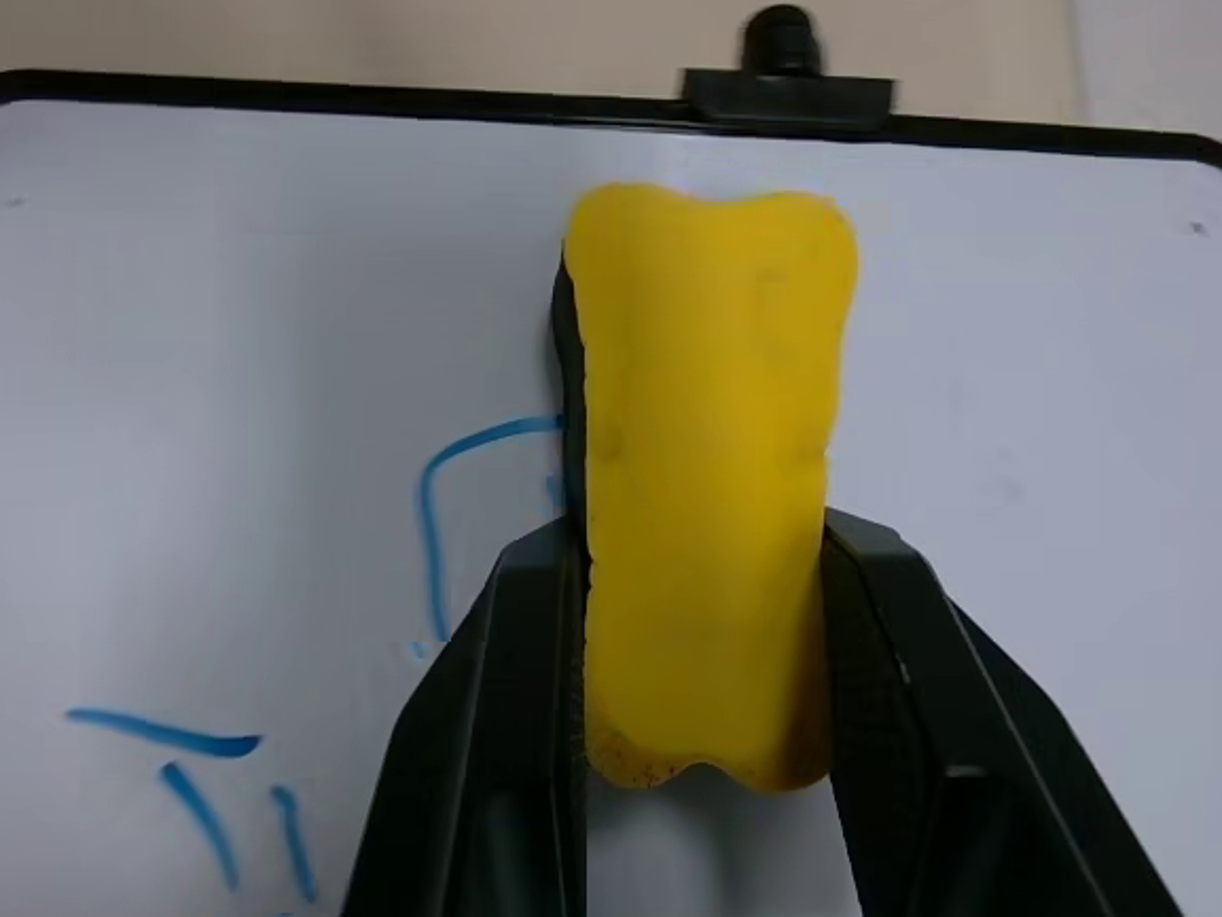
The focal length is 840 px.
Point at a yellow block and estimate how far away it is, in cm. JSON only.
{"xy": [712, 303], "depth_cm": 9.3}
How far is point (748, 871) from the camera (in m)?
0.099
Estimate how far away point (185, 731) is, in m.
0.099
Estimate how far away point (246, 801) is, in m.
0.098
